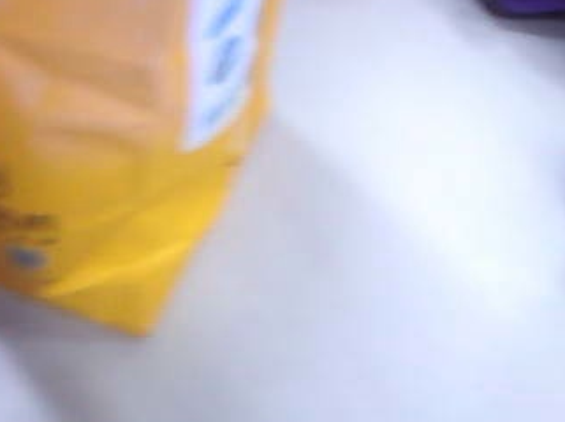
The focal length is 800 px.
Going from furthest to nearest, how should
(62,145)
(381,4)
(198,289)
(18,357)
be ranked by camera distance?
(381,4), (198,289), (18,357), (62,145)

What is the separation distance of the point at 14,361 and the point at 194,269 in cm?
8.2

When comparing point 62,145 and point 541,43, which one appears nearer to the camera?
point 62,145

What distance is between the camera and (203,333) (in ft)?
1.164

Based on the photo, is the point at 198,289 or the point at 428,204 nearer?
the point at 198,289

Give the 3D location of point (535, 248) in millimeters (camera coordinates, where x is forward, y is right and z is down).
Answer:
(413, 135, 20)

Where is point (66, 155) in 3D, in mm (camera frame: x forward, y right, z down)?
(240, -61, -16)

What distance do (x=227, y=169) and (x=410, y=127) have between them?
0.163m

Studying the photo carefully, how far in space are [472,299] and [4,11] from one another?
0.863 ft

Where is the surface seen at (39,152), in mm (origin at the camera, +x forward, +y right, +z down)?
(236, -67, -17)

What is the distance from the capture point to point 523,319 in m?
0.386

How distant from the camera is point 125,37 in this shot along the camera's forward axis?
8.23 inches

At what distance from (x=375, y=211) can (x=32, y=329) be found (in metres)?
0.170

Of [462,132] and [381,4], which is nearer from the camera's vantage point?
[462,132]

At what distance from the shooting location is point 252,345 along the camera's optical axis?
35.5 centimetres

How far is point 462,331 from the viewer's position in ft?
1.234

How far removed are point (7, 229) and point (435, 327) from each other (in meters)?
0.196

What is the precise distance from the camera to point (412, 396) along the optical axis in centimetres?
35.2

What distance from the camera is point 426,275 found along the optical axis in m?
0.392

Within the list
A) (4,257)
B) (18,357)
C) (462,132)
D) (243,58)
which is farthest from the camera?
(462,132)

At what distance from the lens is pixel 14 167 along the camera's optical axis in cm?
24.3

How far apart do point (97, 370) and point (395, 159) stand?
0.190m

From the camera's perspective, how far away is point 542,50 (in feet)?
1.678
